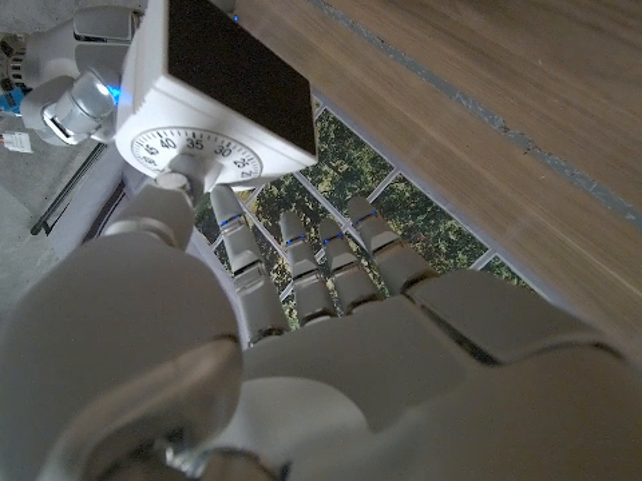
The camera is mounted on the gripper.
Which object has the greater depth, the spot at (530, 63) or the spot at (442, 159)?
The spot at (442, 159).
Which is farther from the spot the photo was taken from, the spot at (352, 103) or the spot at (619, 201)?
The spot at (352, 103).
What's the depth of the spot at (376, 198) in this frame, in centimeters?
Approximately 56.8 centimeters.
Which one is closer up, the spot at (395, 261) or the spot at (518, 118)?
The spot at (395, 261).
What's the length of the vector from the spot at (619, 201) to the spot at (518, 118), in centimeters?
Approximately 8.7 centimeters.
